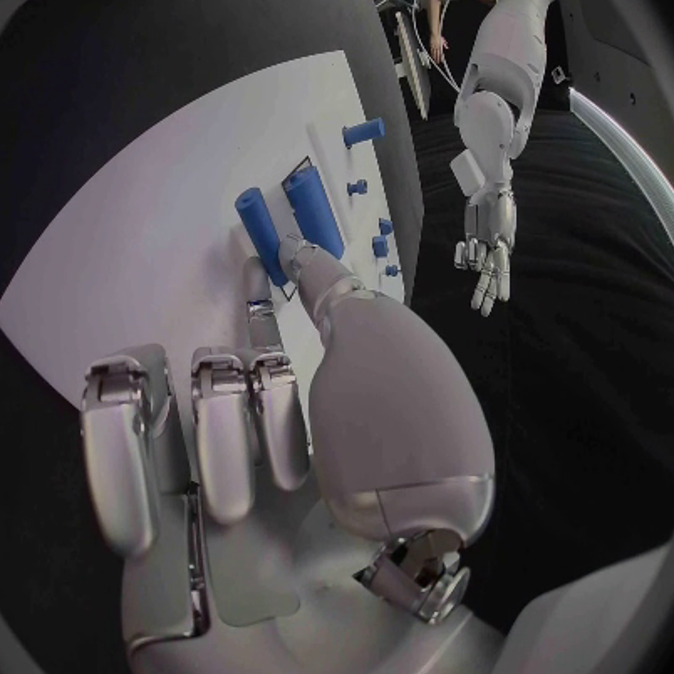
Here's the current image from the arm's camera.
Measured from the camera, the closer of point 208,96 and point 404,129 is point 208,96.
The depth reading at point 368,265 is 28.0 centimetres.
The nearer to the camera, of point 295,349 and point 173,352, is point 173,352.
